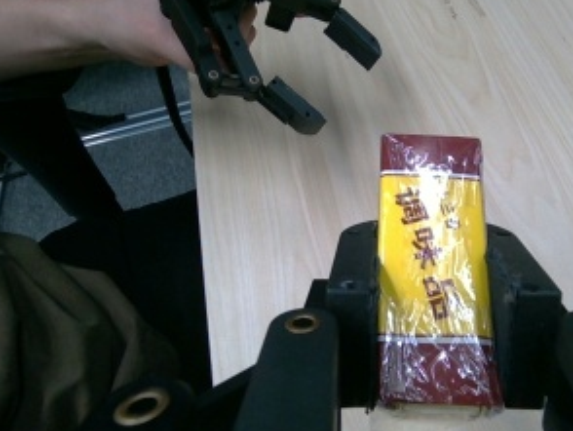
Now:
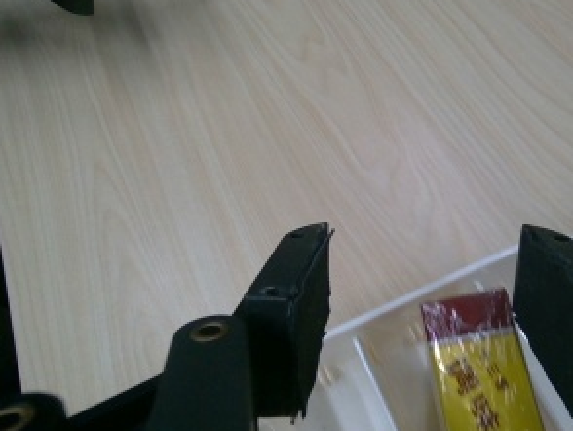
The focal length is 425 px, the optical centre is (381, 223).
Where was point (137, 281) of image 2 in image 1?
hidden
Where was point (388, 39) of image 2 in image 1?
out of view
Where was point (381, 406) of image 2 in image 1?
out of view
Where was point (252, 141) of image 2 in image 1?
hidden
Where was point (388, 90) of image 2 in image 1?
out of view
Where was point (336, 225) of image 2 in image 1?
hidden
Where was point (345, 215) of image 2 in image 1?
hidden
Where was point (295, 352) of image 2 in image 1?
on the gripper
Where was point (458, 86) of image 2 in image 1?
out of view
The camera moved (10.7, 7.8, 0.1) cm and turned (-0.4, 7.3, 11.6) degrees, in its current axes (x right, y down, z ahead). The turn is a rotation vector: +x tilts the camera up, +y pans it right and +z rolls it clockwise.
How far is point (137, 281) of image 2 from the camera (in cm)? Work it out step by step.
Match in image 1: hidden, so can't triangulate
Depth by eye ≈ 25.6 cm
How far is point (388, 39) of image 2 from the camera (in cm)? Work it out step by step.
Match in image 1: out of view, so can't triangulate
Depth by eye ≈ 33.1 cm
